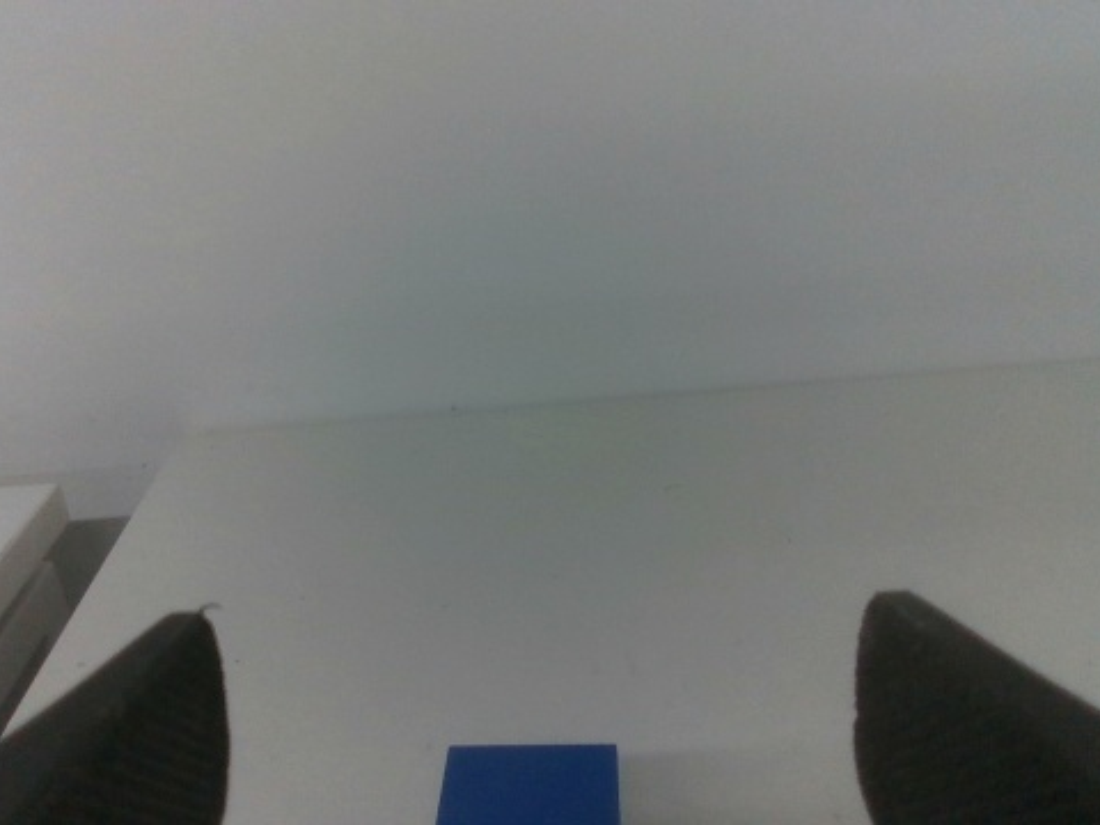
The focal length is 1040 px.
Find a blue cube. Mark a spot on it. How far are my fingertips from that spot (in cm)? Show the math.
Where the fingertips would meet: at (540, 683), depth ≈ 11.9 cm
Blue cube: at (535, 787), depth ≈ 29.2 cm
Forward = object depth - fingertip depth = 29.2 - 11.9 = 17.3 cm
Right of the fingertips ≈ 0.4 cm
Down from the fingertips ≈ 7.4 cm
Distance = √(forward² + right² + down²) = √(17.3² + 0.4² + 7.4²) = 18.8 cm
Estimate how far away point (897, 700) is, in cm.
10.7
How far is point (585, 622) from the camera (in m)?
0.448
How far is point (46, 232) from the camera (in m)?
0.596
